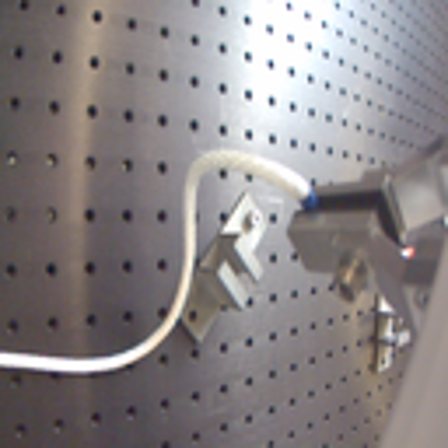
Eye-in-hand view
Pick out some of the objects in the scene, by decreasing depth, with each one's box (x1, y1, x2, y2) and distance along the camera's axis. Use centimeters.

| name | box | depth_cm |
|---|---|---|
| silver metal bracket | [374, 298, 410, 374] | 40.0 |
| silver metal bracket | [182, 192, 266, 343] | 25.2 |

